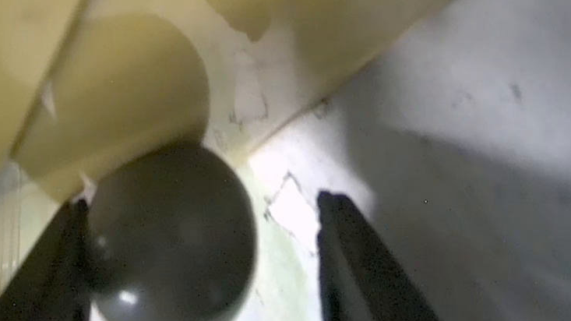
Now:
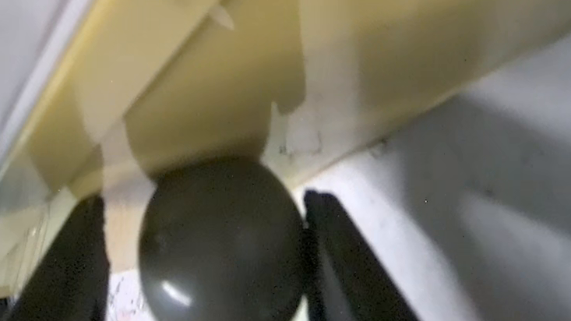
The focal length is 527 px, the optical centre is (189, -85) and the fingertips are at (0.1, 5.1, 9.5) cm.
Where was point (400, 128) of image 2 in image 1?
[339, 86]
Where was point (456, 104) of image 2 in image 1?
[387, 55]
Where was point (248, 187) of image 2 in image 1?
[190, 174]
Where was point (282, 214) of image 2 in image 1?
[226, 196]
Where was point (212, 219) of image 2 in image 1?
[155, 213]
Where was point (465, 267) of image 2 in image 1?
[406, 215]
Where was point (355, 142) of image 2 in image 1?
[299, 104]
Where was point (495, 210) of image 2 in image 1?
[431, 157]
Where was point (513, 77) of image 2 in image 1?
[437, 23]
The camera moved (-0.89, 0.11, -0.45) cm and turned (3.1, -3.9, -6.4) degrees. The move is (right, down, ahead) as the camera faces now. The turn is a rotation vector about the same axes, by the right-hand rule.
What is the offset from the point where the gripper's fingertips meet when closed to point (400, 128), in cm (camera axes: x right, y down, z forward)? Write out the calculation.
Same point in image 1: (339, 86)
Lens distortion: small
Corrected for the turn = (339, 86) rotated by (-3.1, 3.9, 6.4) degrees = (359, 141)
Shift in x = 359 − 400 = -41 px
Pixels from centre = 359 − 189 = 170 px
Depth = (focal length × move right − pixels from centre × move ahead) ÷ shift = (527 × (-0.89) − 170 × (-0.45)) ÷ (-41) = (-469.03 − (-76.5)) ÷ (-41) = -392.53 ÷ (-41) = 9.6 cm
Right of the camera ≈ 3.8 cm
Down from the camera ≈ 3.6 cm
Offset = (right, down, depth) − fingertips = (3.8, 3.6, 9.6) − (0.1, 5.1, 9.5) = (3.7, -1.5, 0.1) cm
Between the fingers? maybe
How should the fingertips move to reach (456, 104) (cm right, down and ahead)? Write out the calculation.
Same point in image 1: (387, 55)
Lens distortion: small
Corrected for the turn = (387, 55) rotated by (-3.1, 3.9, 6.4) degrees = (413, 115)
Shift in x = 413 − 456 = -43 px
Pixels from centre = 413 − 189 = 224 px
Depth = (focal length × move right − pixels from centre × move ahead) ÷ shift = (527 × (-0.89) − 224 × (-0.45)) ÷ (-43) = (-469.03 − (-100.8)) ÷ (-43) = -368.23 ÷ (-43) = 8.6 cm
Right of the camera ≈ 4.3 cm
Down from the camera ≈ 2.9 cm
Offset = (right, down, depth) − fingertips = (4.3, 2.9, 8.6) − (0.1, 5.1, 9.5) = (4.2, -2.2, -0.9) cm
Between the fingers? no
